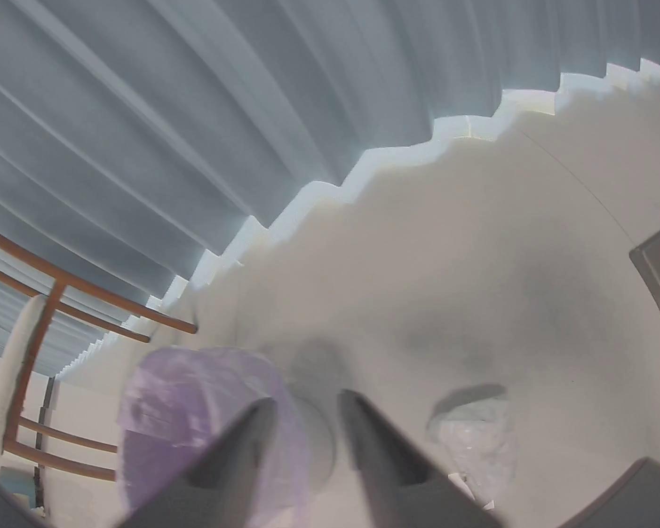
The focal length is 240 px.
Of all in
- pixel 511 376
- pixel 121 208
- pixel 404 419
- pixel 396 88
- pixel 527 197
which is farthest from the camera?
pixel 121 208

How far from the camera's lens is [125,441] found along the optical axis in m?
0.201

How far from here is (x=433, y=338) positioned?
341mm

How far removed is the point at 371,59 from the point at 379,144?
8.62 inches

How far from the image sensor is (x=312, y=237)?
0.592 meters

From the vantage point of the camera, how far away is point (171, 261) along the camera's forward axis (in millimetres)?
693

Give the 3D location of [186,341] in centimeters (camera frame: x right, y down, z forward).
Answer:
(-43.3, 23.1, 64.0)

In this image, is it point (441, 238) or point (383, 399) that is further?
point (441, 238)

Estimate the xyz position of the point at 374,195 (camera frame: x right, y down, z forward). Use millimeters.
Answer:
(105, -161, 563)

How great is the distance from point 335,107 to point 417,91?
180mm

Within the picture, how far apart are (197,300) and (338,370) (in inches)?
22.04

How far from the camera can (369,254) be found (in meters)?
0.483

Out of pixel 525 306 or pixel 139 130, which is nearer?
pixel 525 306

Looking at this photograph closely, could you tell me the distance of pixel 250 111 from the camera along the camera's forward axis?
482 mm

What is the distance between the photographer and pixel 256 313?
0.552 m

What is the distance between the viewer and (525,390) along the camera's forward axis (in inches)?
9.54

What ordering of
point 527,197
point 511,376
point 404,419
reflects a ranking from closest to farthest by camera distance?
point 511,376 → point 404,419 → point 527,197

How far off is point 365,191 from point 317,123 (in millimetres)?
197

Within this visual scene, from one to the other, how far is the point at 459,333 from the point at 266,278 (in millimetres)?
448

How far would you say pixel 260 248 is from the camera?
68.0cm

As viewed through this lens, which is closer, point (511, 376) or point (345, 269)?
point (511, 376)

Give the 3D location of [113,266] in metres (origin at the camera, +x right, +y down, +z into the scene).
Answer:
(-0.745, -0.001, 0.655)

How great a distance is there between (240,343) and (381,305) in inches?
13.36
